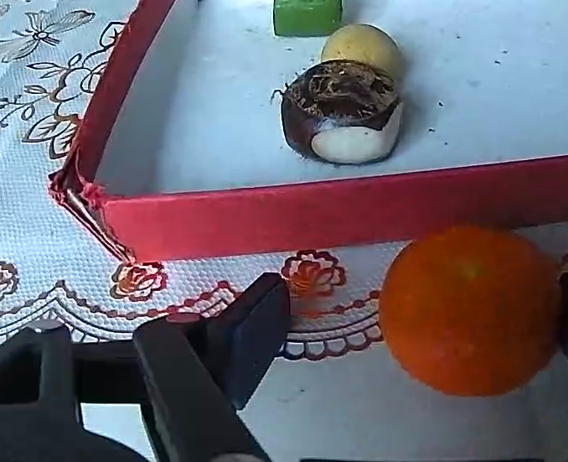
[request] Camera-wise, point x=326, y=337 or point x=456, y=449, which is closer? Reply in plain English.
[reply] Point x=456, y=449 is closest.
[request] Could you estimate how far point x=220, y=356 is from the camera? Reply in plain English.
[reply] 11.1 cm from the camera.
[request] Is it the case that point x=543, y=37 is closer to the camera than point x=374, y=106? Return a boolean.
[reply] False
[request] Point x=229, y=293 is less than 8 cm from camera, true? Return a boolean.
[reply] False
[request] Can you estimate how far point x=326, y=337 is from point x=543, y=37? Reply in plain English.
[reply] Roughly 18.0 cm in a straight line.
[request] Along the viewing direction, how far away is point x=367, y=368? Reply in plain English.
[reply] 15.7 cm.
